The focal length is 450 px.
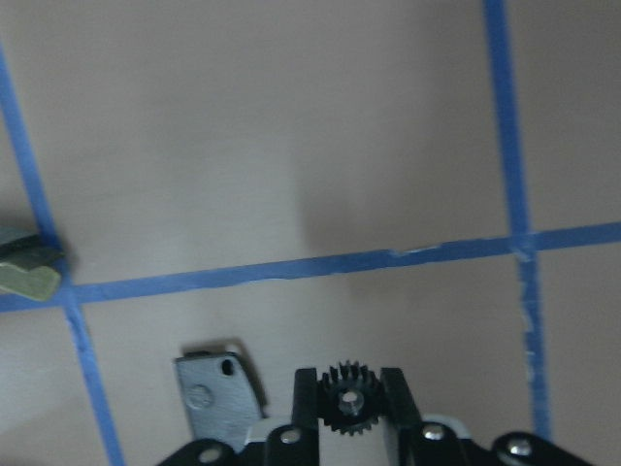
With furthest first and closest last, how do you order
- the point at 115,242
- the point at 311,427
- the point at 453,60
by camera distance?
the point at 115,242
the point at 453,60
the point at 311,427

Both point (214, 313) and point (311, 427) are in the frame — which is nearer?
point (311, 427)

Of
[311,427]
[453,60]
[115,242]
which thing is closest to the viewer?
[311,427]

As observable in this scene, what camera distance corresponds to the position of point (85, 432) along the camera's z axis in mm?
257

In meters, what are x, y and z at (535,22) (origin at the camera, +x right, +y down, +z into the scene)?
(0.097, -0.092, 0.197)

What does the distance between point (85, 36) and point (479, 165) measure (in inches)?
7.67

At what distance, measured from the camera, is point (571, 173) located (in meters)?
0.210

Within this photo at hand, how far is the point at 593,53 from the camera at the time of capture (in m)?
0.198

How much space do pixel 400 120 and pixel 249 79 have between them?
73 millimetres

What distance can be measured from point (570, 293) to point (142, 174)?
0.220 meters

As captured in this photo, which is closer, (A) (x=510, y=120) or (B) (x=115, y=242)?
(A) (x=510, y=120)

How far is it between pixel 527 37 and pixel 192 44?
0.151m

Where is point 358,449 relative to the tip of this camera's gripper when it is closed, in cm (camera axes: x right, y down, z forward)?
(1.2, 6.1, 8.6)

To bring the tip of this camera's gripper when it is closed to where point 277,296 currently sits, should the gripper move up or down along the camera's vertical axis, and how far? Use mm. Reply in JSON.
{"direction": "up", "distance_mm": 25}

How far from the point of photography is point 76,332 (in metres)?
0.242

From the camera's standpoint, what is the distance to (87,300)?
0.779 ft

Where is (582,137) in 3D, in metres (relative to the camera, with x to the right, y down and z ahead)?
(0.123, -0.044, 0.206)

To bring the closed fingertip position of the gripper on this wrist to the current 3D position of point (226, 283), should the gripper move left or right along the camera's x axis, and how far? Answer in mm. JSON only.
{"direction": "left", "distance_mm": 57}

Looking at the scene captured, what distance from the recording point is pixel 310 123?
0.212m

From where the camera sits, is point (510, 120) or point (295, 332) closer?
point (510, 120)

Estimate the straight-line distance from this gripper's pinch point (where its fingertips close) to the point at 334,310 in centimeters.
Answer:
7.3

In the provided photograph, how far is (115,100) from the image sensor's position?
21.5 cm

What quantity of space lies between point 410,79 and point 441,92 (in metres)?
0.016

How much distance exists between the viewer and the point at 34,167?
22.4cm

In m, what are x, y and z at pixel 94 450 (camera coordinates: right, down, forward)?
(-0.127, 0.127, 0.259)

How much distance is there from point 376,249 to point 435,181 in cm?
4.3

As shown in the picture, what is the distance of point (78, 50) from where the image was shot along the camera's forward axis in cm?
21.2
